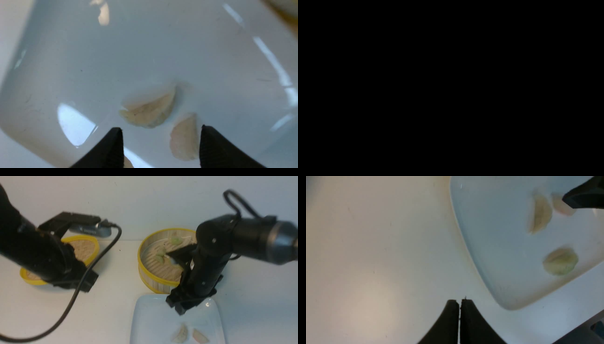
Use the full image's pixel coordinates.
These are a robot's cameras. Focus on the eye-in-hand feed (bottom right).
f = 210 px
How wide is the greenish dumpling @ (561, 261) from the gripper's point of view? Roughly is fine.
about 6 centimetres
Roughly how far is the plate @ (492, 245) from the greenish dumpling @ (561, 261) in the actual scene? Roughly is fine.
about 12 centimetres
